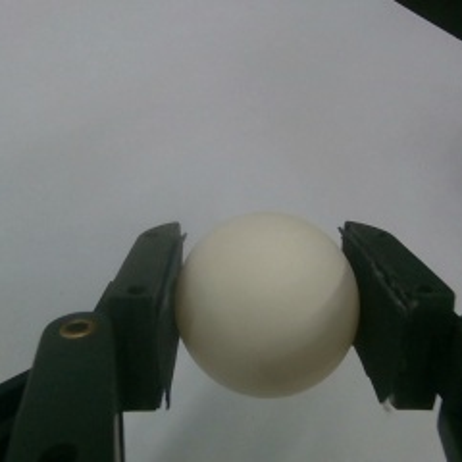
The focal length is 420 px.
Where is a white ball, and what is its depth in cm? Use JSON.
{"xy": [268, 308], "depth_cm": 6.8}
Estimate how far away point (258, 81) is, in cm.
29.0
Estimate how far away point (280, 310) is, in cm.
6.8
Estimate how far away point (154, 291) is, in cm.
7.3
